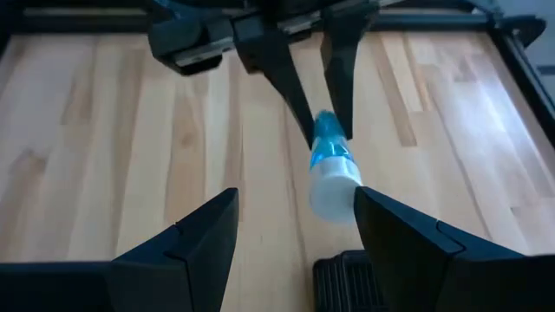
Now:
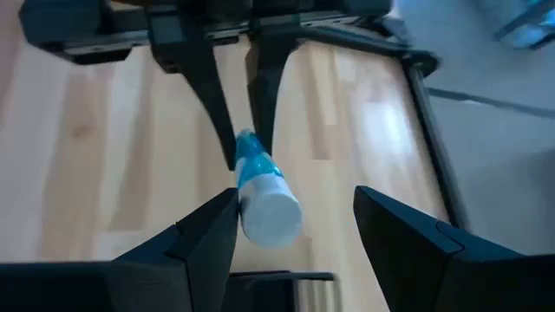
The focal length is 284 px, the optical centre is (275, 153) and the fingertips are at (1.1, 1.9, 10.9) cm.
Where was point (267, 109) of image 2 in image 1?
[344, 87]
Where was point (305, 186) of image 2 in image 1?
[393, 174]
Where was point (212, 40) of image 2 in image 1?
[288, 36]
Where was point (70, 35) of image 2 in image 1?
[179, 47]
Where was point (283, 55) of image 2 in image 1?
[355, 33]
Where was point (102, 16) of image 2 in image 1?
[201, 28]
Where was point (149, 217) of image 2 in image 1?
[245, 212]
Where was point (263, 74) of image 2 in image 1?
[337, 56]
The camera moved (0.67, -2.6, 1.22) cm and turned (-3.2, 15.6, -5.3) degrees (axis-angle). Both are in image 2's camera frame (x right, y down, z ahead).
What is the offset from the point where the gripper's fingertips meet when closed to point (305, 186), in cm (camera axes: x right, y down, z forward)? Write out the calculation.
Same point in image 1: (393, 174)
Lens distortion: small
Without the rotation = (393, 174) rotated by (3.2, -15.6, 5.3) degrees = (308, 164)
Parallax in y = 164 − 186 = -22 px
Pixels from centre = 164 − 153 = 11 px
Depth = (focal length × move down − pixels from centre × move ahead) ÷ parallax = (284 × (-2.6) − 11 × 1.22) ÷ (-22) = (-738.4 − 13.42) ÷ (-22) = -751.82 ÷ (-22) = 34.2 cm
Right of the camera = (x − centre x) × depth ÷ focal length = (305 − 275) × 34.2 ÷ 284 = 3.6 cm
Down from the camera = (y − centre y) × depth ÷ focal length = (186 − 153) × 34.2 ÷ 284 = 4.0 cm
Offset = (right, down, depth) − fingertips = (3.6, 4.0, 34.2) − (1.1, 1.9, 10.9) = (2.5, 2.1, 23.3) cm
Would the fingertips close on that exact spot? no
